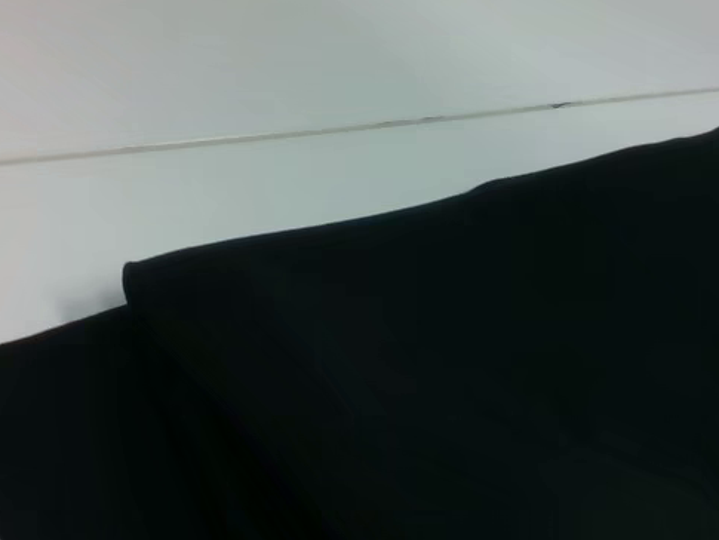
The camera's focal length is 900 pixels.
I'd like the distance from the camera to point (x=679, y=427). about 310 millimeters
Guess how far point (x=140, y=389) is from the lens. about 262 millimeters
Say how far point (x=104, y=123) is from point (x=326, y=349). about 170 millimeters
